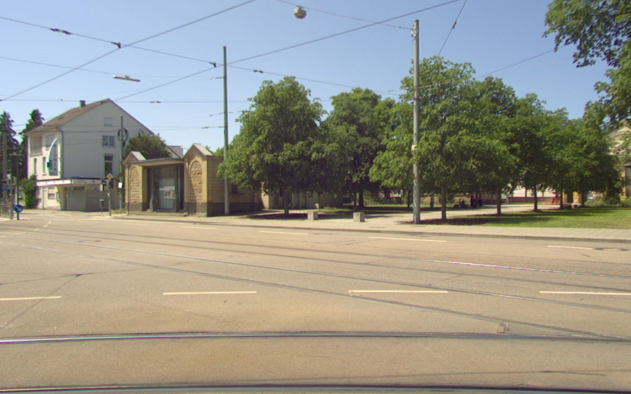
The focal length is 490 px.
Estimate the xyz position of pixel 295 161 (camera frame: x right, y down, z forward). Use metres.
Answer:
(-1.34, -2.32, 32.15)

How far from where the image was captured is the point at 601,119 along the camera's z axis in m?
18.9

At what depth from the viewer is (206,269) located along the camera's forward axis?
1107 centimetres

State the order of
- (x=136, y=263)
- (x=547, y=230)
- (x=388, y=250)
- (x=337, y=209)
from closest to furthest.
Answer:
(x=136, y=263)
(x=388, y=250)
(x=547, y=230)
(x=337, y=209)

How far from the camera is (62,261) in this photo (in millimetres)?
12629

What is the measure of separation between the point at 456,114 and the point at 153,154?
31024 mm

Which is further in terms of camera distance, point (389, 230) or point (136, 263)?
point (389, 230)

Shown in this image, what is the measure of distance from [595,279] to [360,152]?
30.1 metres

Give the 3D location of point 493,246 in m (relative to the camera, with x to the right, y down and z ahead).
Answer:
(5.74, 1.56, 15.55)

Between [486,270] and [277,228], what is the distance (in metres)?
18.4

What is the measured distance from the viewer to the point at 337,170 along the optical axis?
3065cm

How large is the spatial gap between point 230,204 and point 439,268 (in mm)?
28533

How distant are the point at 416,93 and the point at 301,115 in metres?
9.46

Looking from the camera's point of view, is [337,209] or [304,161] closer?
[304,161]

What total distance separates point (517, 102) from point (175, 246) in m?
24.0

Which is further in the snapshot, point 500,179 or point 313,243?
point 500,179

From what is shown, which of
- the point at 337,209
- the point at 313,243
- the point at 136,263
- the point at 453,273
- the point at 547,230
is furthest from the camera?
the point at 337,209

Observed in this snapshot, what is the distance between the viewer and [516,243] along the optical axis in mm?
17188

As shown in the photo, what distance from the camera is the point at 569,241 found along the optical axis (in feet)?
53.8

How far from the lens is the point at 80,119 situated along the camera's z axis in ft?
201

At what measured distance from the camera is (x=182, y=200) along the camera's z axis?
130ft

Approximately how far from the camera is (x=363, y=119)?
39500 mm

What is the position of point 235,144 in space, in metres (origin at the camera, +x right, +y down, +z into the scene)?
(-5.70, -3.66, 34.62)
